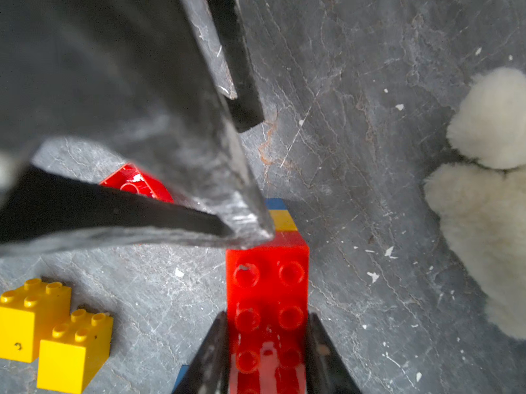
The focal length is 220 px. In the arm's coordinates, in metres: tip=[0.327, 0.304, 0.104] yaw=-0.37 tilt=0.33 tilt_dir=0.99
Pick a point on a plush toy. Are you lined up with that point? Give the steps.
Plush toy: at (516, 206)
Spot straight below the gripper: (272, 323)
Gap right in the picture ≈ 0.150 m
Gap up in the picture ≈ 0.041 m
Picture right, in the arm's axes = (cos(yaw), sin(yaw)) = (cos(-0.37), sin(-0.37)) = (0.932, -0.362)
Picture up, in the arm's axes = (-sin(yaw), cos(yaw)) = (0.362, 0.932)
Move = gap right × picture right + gap up × picture up = 0.150 × (0.932, -0.362) + 0.041 × (0.362, 0.932) = (0.155, -0.016) m
Target = tip + move = (0.327, 0.304) + (0.155, -0.016) = (0.482, 0.288) m
Distance to move = √(0.155² + (-0.016)²) = 0.156 m
Lined up (within 0.02 m)? 0.156 ≥ 0.02, so no
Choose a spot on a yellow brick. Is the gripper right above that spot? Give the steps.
Yellow brick: at (27, 311)
Spot straight below the gripper: (272, 323)
Gap right in the picture ≈ -0.166 m
Gap up in the picture ≈ -0.033 m (as if seen from straight overhead; perspective puts the point's pixel above the landing spot)
Picture right, in the arm's axes = (cos(yaw), sin(yaw)) = (cos(-0.37), sin(-0.37)) = (0.932, -0.362)
Picture up, in the arm's axes = (-sin(yaw), cos(yaw)) = (0.362, 0.932)
Move = gap right × picture right + gap up × picture up = -0.166 × (0.932, -0.362) + (-0.033) × (0.362, 0.932) = (-0.167, 0.029) m
Target = tip + move = (0.327, 0.304) + (-0.167, 0.029) = (0.160, 0.333) m
Distance to move = √((-0.167)² + 0.029²) = 0.169 m
Lined up (within 0.02 m)? 0.169 ≥ 0.02, so no
